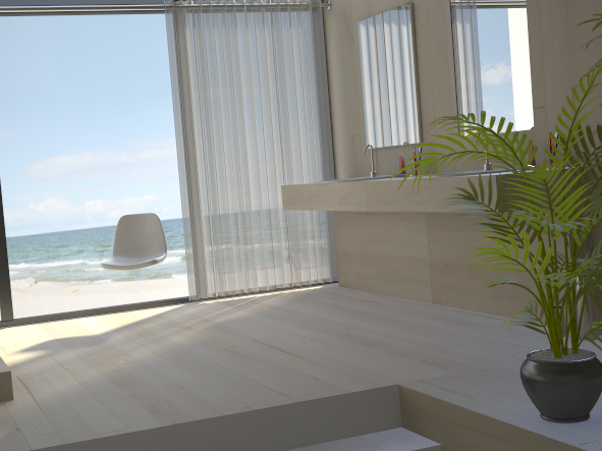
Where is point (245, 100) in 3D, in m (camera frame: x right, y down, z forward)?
(-0.39, -0.89, 6.40)

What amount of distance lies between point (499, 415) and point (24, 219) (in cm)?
1382

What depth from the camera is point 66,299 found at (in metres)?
16.0

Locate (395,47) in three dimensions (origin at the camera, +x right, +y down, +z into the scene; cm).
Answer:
(60, -114, 585)

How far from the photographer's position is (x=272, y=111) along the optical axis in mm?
6500

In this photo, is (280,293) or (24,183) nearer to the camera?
(280,293)

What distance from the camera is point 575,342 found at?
2.99 m

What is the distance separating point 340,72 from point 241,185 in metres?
1.10

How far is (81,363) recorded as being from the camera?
441cm

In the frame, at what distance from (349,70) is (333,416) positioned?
351 centimetres

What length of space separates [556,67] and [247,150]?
2426mm

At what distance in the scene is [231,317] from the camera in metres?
5.57

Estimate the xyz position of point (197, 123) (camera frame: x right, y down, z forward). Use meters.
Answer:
(-0.72, -0.71, 6.24)

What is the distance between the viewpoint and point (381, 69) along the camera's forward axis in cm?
604

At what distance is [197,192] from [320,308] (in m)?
1.27

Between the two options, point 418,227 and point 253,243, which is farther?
point 253,243

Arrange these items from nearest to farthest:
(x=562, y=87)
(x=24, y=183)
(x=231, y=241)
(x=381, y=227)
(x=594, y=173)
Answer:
(x=594, y=173) < (x=562, y=87) < (x=381, y=227) < (x=231, y=241) < (x=24, y=183)

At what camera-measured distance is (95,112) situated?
16.0 meters

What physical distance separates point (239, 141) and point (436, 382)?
10.5 ft

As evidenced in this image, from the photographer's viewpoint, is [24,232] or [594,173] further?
[24,232]

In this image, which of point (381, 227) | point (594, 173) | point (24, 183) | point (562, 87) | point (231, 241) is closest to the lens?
point (594, 173)

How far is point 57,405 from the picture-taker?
11.8 feet

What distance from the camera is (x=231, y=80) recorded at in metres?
6.31
